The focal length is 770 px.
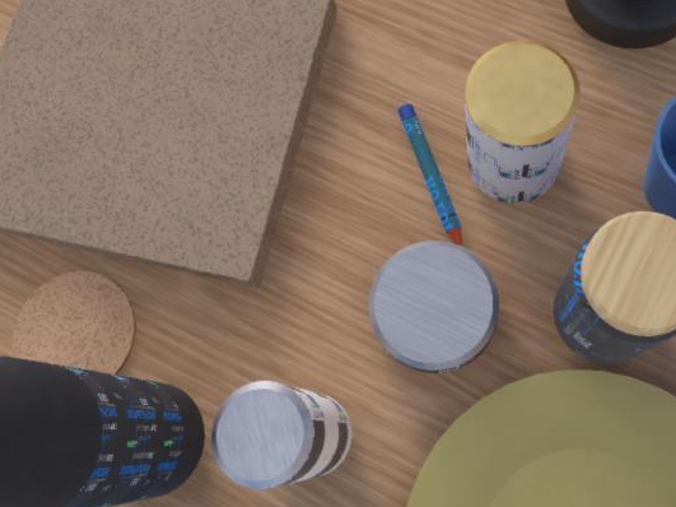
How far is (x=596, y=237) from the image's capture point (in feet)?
1.259

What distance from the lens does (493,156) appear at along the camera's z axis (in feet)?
1.506

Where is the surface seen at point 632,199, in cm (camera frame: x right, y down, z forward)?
(20.6, -3.8, 52.7)

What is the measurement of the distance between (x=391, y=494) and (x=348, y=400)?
0.067m

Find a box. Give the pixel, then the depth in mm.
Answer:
[145, 115], 579 mm

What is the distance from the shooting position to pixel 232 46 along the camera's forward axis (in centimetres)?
58.0

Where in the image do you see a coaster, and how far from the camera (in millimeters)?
[77, 324], 574 millimeters

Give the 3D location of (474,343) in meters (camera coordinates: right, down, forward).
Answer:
(0.087, 0.057, 0.490)

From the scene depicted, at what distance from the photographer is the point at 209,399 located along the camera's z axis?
0.548m

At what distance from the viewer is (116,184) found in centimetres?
57.0

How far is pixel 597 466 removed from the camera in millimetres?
490

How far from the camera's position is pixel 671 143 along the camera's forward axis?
505 mm

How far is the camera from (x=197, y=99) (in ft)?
1.884
